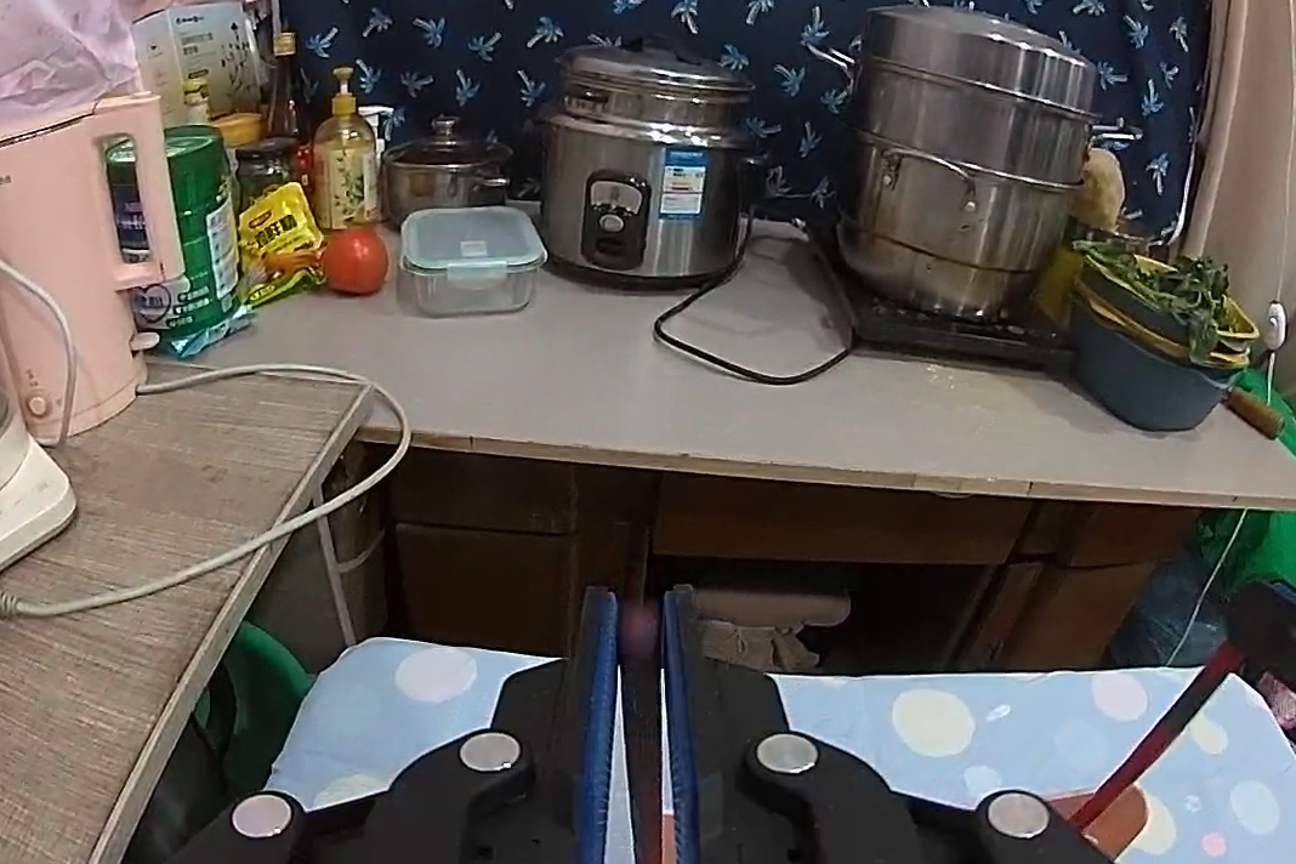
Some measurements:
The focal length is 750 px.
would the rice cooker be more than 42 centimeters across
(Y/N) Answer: N.
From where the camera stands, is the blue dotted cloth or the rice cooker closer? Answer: blue dotted cloth
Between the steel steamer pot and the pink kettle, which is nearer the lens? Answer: pink kettle
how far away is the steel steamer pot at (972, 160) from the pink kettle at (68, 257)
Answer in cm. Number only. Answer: 80.1
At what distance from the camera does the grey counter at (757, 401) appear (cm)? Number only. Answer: 66.0
